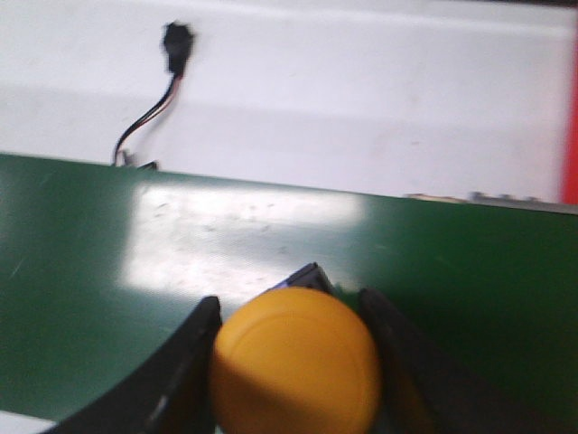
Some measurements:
range to the surface at 95,45	38.1cm
range to the surface at 34,404	25.5cm
range to the surface at 549,363	22.1cm
